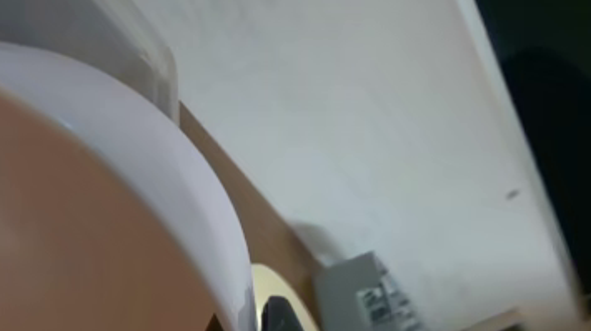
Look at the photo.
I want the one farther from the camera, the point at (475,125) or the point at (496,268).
The point at (496,268) is more distant.
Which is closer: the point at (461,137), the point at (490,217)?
Closer: the point at (461,137)
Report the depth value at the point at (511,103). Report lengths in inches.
I'd estimate 31.8in.
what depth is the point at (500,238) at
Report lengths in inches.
38.9in or so.
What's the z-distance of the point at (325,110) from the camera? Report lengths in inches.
Close to 29.1in.
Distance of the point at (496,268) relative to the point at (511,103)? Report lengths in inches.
Roughly 14.6in.
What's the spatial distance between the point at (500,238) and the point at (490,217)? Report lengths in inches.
About 2.7in apart.
